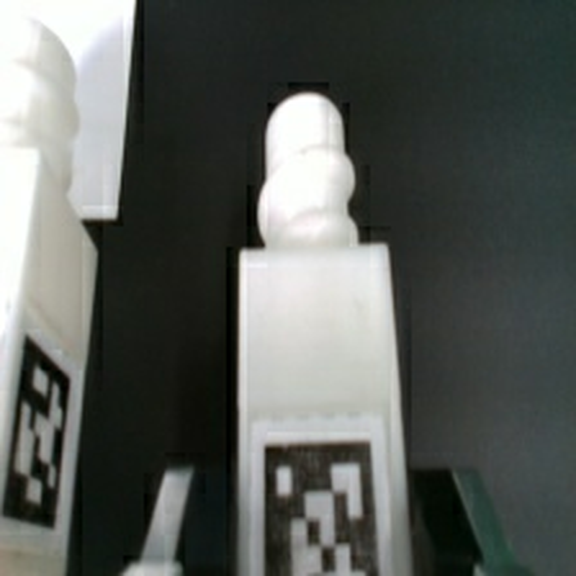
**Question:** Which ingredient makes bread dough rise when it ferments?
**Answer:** Yeast

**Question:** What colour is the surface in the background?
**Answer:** Black

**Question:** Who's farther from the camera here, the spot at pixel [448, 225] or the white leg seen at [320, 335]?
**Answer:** the spot at pixel [448, 225]

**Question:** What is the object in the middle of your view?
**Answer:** A white leg-like post with a marker

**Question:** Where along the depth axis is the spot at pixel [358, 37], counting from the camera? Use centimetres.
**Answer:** 13.4 cm

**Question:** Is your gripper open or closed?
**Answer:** Open

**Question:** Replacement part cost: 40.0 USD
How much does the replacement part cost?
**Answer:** The replacement part costs 40.0 USD.

